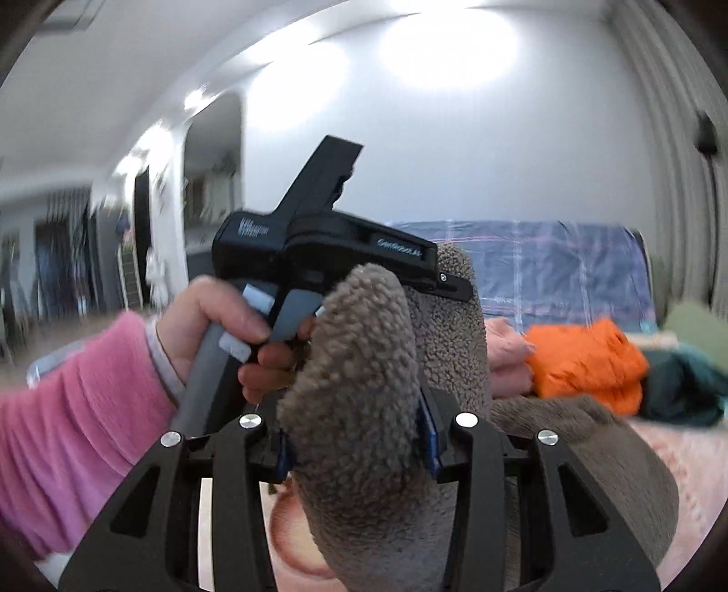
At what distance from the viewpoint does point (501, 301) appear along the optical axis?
100.1 centimetres

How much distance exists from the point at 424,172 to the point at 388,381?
58.27 inches

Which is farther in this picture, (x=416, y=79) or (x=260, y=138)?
(x=260, y=138)

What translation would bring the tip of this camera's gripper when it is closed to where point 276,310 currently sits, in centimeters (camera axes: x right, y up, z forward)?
(-5.1, 3.0, 3.5)

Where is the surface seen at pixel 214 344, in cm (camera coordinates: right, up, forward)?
(-8.6, -2.6, 14.9)

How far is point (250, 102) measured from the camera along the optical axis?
5.956ft

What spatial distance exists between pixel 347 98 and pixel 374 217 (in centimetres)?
84.6

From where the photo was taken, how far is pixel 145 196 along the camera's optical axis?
2623 mm

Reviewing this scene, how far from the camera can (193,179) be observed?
305.9 centimetres

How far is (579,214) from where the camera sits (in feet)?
3.30

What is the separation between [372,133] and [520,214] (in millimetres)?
942

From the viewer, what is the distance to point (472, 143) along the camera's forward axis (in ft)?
3.94

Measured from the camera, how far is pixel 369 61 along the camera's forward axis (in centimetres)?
133.7

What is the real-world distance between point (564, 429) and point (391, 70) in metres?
1.89

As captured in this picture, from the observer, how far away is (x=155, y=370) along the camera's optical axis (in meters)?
0.14

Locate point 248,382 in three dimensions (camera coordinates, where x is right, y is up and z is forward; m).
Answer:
(-0.064, -0.048, 0.149)

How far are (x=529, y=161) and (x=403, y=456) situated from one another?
1501mm

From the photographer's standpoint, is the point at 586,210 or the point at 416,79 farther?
the point at 416,79

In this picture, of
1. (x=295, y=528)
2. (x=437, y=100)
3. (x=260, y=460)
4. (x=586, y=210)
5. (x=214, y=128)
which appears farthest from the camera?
(x=214, y=128)

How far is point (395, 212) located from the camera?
4.778 feet

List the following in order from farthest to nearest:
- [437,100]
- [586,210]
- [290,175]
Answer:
[290,175] → [437,100] → [586,210]

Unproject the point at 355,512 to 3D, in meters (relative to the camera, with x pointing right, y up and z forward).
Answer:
(-0.001, -0.078, 0.081)

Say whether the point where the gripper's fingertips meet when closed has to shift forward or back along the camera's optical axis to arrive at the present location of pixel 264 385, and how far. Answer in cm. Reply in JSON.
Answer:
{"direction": "forward", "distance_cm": 2.4}

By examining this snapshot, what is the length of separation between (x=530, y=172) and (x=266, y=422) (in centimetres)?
149.7

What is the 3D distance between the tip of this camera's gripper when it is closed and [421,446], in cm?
5.2

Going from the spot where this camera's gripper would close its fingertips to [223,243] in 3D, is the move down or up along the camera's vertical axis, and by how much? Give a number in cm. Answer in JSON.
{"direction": "up", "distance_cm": 6.6}

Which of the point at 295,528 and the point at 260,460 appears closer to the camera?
the point at 260,460
